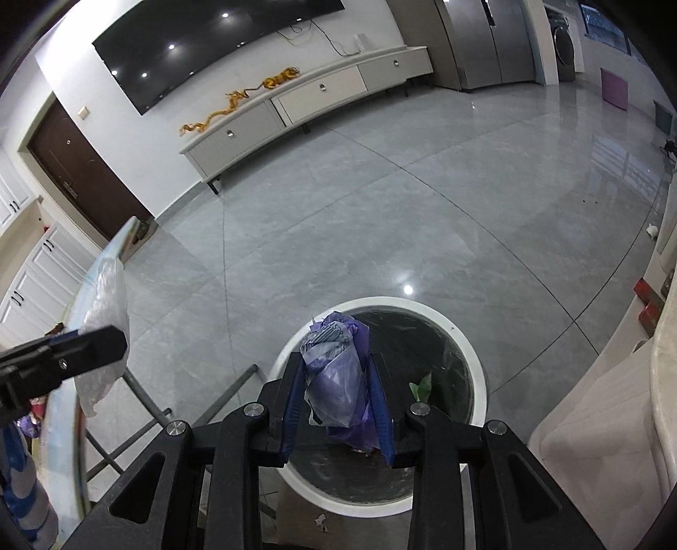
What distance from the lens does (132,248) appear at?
1.911 meters

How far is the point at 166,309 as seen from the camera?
39.62 inches

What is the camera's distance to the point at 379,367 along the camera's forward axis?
0.362ft

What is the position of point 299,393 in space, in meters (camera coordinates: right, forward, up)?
(-0.014, 0.101, -0.041)

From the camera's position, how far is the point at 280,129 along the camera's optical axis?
1.399 m

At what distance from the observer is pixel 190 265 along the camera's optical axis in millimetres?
1129

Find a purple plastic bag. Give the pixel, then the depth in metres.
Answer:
(334, 380), 0.108 metres

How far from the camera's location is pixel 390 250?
0.709 m

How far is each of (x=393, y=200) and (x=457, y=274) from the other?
0.371 m

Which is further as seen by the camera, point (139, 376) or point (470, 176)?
point (139, 376)

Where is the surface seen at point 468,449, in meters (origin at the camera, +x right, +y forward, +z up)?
(0.042, 0.062, -0.048)

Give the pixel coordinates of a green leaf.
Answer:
[423, 387]

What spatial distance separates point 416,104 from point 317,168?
901mm

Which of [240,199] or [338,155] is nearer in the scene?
[338,155]

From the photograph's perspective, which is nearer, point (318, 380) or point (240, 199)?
point (318, 380)

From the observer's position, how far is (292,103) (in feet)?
4.244

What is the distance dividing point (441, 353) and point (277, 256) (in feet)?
2.308

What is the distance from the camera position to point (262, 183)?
4.273 feet

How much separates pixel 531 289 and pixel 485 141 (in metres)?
0.776
